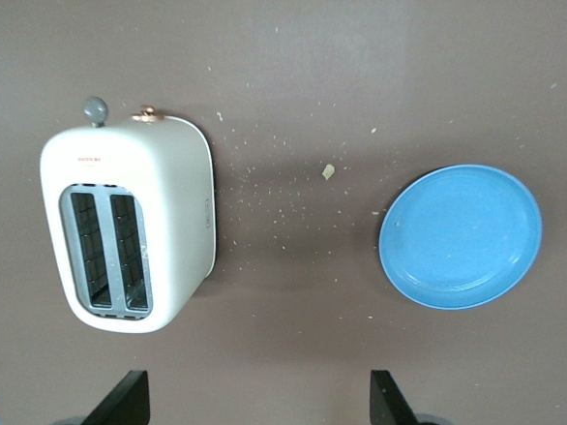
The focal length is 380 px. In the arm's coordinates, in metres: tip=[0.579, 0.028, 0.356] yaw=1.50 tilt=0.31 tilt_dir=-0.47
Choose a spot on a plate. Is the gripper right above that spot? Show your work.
Plate: at (461, 237)
Going straight down, the gripper lands at: (310, 183)
Offset right in the picture ~ 0.201 m
Offset up in the picture ~ -0.070 m
Picture right, in the arm's axes = (cos(yaw), sin(yaw)) = (cos(1.50), sin(1.50)) = (0.071, 0.997)
Picture up, in the arm's axes = (-sin(yaw), cos(yaw)) = (-0.997, 0.071)
Move = offset right * picture right + offset up * picture up = 0.201 * (0.071, 0.997) + (-0.070) * (-0.997, 0.071) = (0.084, 0.195) m
New position = tip + move = (0.579, 0.028) + (0.084, 0.195) = (0.663, 0.223) m
Length of the move = sqrt(0.084**2 + 0.195**2) = 0.212 m
Lined up (within 0.02 m)? 0.212 >= 0.02, so no
